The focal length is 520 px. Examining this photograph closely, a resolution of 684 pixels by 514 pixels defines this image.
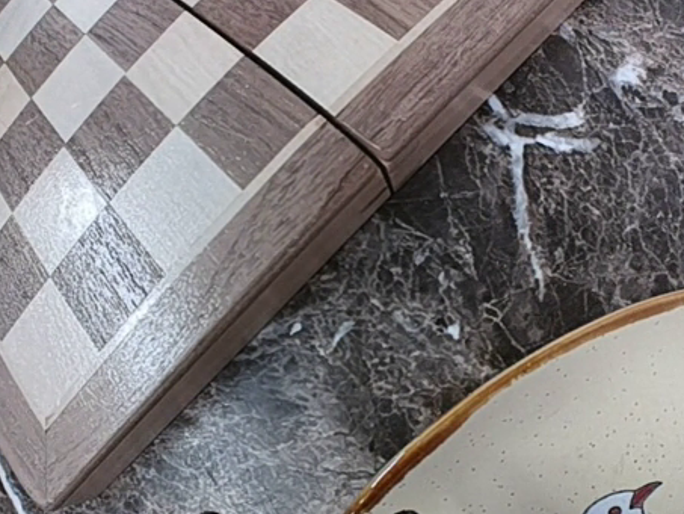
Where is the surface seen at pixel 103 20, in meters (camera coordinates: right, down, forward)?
(-0.081, -0.083, 0.153)

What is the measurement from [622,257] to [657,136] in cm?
4.1

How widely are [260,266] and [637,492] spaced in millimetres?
114

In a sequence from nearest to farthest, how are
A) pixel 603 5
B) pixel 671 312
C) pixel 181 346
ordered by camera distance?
pixel 671 312, pixel 181 346, pixel 603 5

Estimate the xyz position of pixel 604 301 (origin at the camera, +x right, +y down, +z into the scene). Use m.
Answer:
(0.073, 0.012, 0.132)

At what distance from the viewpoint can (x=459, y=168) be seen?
0.480 ft

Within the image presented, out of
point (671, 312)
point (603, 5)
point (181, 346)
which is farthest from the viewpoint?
point (603, 5)

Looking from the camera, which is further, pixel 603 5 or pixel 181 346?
pixel 603 5

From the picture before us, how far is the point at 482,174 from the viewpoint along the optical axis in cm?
14.5

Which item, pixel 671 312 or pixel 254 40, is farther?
pixel 254 40

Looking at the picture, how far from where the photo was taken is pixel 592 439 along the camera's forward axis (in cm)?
11.3

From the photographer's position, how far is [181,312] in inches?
5.02

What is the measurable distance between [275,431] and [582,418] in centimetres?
8.4

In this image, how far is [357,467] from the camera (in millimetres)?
136

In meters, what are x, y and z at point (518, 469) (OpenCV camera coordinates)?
(0.044, 0.051, 0.114)

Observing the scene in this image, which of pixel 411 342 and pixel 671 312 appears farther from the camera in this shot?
pixel 411 342

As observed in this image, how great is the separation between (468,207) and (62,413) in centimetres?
13.1

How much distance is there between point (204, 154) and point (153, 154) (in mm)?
17

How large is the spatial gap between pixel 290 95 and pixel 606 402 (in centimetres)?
11.2

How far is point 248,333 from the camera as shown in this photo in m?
0.140

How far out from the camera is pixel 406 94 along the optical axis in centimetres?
12.6

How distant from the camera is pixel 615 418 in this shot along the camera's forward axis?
0.112 metres

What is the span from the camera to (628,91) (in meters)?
0.140
